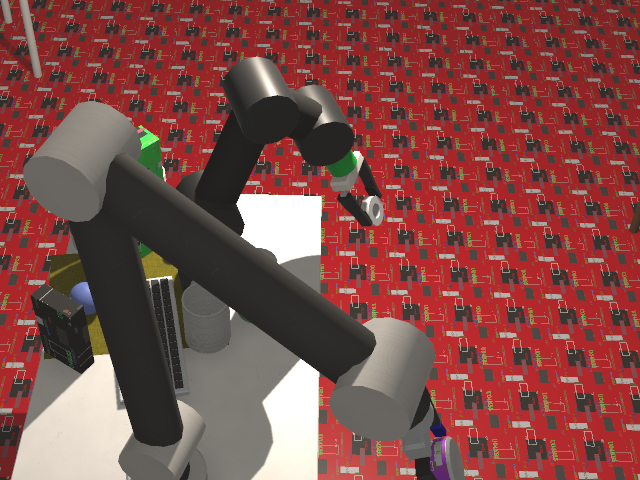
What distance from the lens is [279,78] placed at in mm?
1906

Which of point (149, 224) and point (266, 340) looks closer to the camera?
point (149, 224)

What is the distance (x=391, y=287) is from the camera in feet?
10.421

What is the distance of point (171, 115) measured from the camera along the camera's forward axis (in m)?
3.712

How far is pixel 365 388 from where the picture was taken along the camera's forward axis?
1.281 metres

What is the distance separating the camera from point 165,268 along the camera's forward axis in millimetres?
2232

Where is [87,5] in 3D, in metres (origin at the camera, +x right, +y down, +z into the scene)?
(-0.917, -0.925, 4.173)

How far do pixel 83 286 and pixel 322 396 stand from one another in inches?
38.60

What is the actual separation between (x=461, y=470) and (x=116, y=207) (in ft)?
2.113

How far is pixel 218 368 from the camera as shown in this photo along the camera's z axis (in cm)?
205.2

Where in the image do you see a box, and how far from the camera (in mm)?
(63, 328), 1953 mm

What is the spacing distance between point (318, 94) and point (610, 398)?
138.1 centimetres

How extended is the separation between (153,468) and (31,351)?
134.7 cm

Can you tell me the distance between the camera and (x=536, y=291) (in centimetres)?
318.3

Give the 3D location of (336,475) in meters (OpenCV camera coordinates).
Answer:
(0.042, 0.605, 2.717)

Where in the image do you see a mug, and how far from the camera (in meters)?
[208,327], 2.020 meters

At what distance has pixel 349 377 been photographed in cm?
130.0

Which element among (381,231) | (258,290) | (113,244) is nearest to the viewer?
(258,290)
